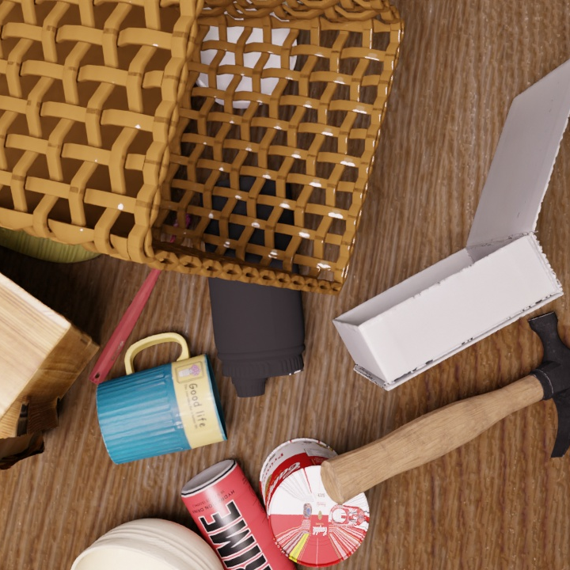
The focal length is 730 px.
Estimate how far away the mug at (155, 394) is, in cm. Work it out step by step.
Edges: (96, 410), (216, 384)
Physical size ≈ 11.6 cm
Size in pixels = sqrt((216 - 96)^2 + (410 - 384)^2) = 123 px
Depth = focal length * physical size / size in pixels = 730 * 11.6 / 123 = 68.8 cm
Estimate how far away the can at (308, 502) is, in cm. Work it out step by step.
Edges: (314, 439), (314, 567)
Physical size ≈ 11.8 cm
Size in pixels = 567 - 439 = 128 px
Depth = focal length * physical size / size in pixels = 730 * 11.8 / 128 = 67.3 cm
